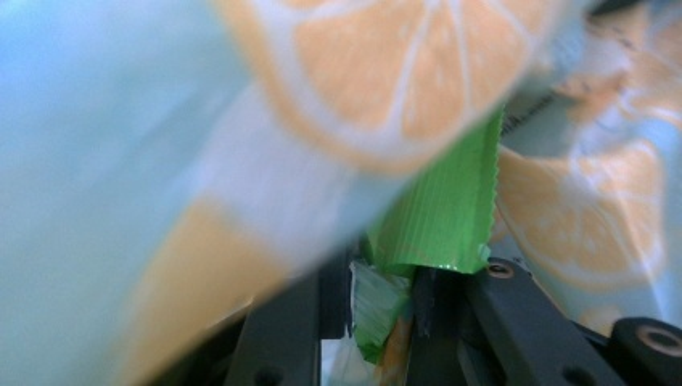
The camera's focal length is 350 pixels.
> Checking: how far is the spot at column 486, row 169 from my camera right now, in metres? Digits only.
0.061
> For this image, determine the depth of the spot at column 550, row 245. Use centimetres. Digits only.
9.4
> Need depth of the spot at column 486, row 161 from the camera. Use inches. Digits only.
2.4
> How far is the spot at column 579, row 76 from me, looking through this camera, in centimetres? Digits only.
10.7
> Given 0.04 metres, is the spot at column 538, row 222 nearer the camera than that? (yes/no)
no
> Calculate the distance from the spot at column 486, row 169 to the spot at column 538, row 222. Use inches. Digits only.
1.8
